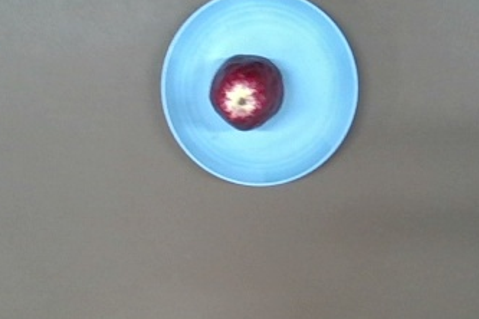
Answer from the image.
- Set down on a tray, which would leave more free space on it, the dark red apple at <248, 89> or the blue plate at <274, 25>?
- The dark red apple
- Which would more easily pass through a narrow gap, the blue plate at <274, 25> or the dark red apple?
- The dark red apple
